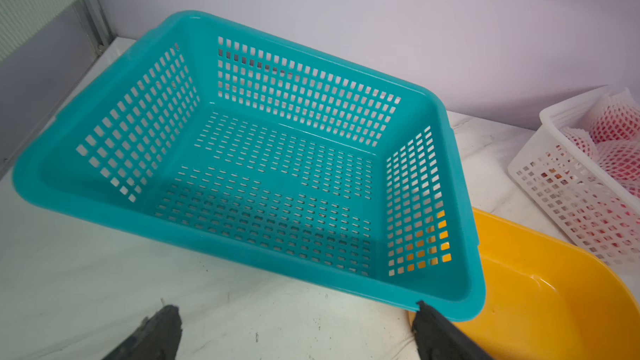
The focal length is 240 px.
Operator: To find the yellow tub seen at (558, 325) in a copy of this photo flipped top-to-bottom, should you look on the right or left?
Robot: Right.
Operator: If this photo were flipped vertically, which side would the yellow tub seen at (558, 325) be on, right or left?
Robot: Right.
